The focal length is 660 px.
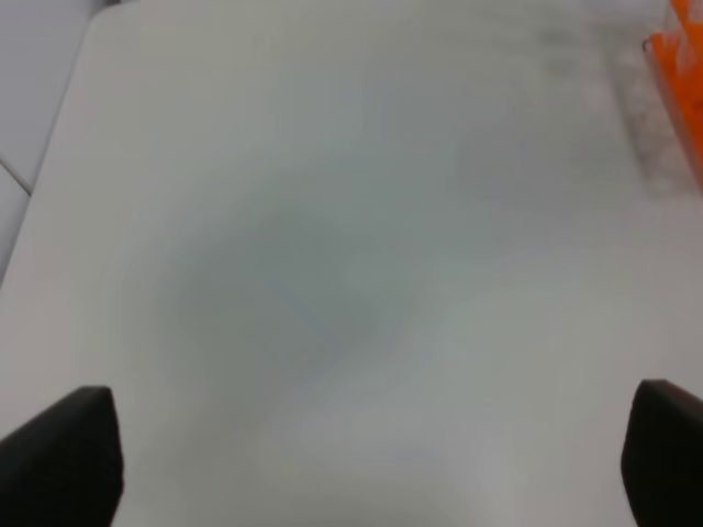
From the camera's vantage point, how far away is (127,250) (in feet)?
1.601

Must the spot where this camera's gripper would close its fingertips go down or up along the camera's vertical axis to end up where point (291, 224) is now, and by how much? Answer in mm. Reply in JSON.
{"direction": "up", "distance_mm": 62}

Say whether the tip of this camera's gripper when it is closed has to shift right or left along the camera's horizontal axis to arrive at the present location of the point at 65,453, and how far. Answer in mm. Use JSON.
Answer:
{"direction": "left", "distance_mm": 48}

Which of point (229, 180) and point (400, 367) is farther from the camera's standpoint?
point (229, 180)

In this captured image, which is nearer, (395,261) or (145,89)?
(395,261)

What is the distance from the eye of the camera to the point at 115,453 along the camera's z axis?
123 millimetres

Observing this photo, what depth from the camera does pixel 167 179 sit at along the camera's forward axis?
1.741 ft

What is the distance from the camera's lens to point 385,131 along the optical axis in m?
0.540

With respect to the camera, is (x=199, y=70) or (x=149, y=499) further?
(x=199, y=70)

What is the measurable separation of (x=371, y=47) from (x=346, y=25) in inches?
1.77

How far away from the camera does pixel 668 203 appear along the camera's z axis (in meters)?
0.465

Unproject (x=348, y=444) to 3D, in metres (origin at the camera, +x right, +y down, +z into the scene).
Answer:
(-0.005, 0.100, 0.382)

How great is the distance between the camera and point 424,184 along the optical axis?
499 millimetres

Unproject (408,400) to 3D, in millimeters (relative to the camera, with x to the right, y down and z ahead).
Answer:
(30, 78, 394)

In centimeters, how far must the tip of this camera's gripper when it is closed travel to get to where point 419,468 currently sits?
26.0

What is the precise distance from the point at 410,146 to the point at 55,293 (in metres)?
0.283

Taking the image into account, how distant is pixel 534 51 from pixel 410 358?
322 mm

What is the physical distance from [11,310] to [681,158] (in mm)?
488

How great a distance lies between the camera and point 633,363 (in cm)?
39.5

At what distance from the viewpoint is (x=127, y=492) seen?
0.378 metres

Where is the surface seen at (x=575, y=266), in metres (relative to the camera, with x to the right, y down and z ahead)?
(0.143, -0.002, 0.441)

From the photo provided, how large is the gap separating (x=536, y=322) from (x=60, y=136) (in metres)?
0.424

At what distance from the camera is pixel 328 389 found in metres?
0.404

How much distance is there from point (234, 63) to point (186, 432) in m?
0.361

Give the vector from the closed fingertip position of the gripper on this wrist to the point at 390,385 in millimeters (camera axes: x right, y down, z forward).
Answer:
(16, 41, 278)
